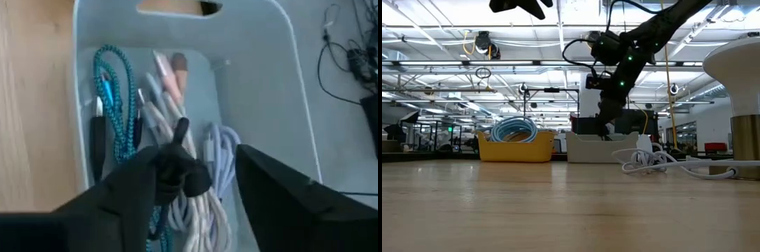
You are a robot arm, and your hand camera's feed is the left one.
the grey bin at (x=282, y=81) distance along gripper axis (cm): 8
the grey bin at (x=282, y=81) horizontal side vs hand: right
